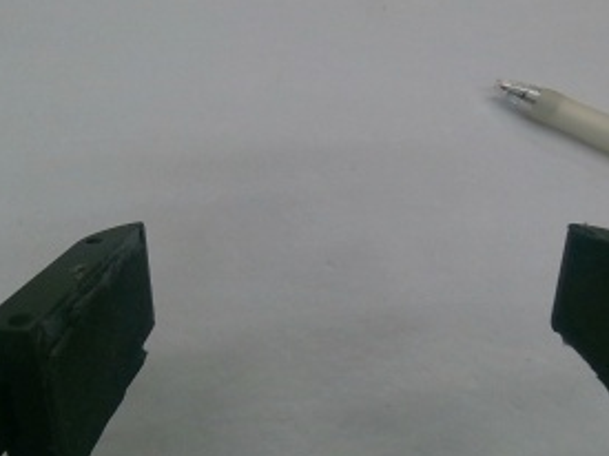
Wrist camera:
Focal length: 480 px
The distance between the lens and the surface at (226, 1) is 8.2 inches.
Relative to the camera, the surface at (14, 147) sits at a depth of 6.1 inches.
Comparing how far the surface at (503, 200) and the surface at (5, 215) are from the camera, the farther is the surface at (503, 200).
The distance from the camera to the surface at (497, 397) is 4.8 inches.
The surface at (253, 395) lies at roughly 4.6 inches from the camera.
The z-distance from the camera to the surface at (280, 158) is 6.3 inches.
